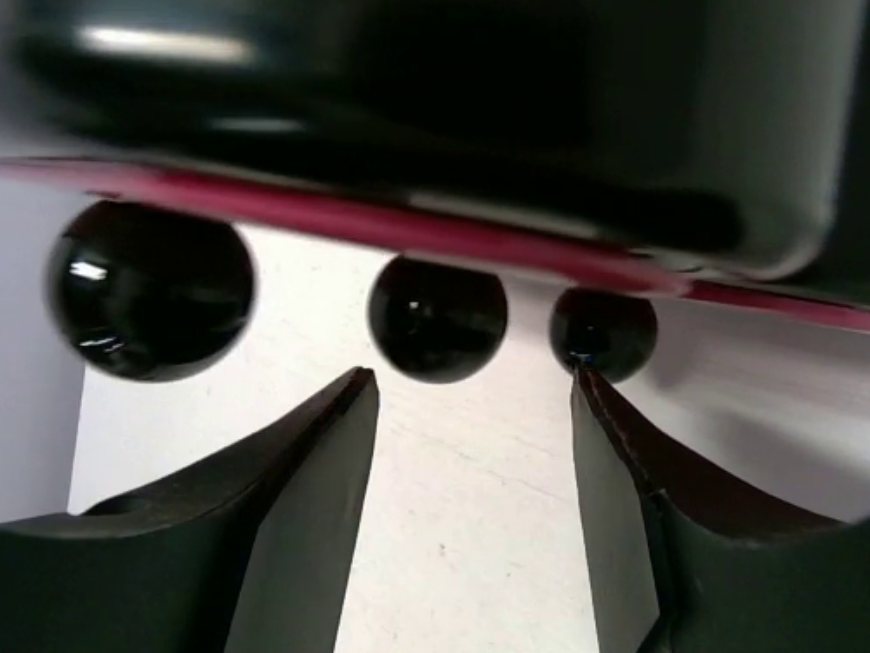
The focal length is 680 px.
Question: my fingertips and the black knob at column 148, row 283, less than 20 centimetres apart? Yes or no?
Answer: yes

